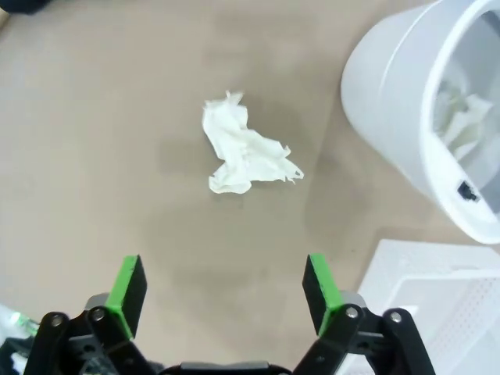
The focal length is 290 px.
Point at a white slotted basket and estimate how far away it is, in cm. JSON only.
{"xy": [437, 285], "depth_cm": 31.9}
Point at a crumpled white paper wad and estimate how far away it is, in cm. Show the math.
Pixel: (247, 152)
Edge pixels: (239, 92), (256, 180)
Apparent span = √((256 - 239)² + (180 - 92)²) = 90 px
Real span ≈ 7.5 cm
Distance = focal length × real span / apparent span = 290 × 7.5 / 90 = 24.2 cm
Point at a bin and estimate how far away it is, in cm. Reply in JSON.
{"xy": [426, 109], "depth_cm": 10.0}
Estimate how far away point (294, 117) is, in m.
0.23
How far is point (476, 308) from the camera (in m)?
0.28
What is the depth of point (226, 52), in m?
0.21
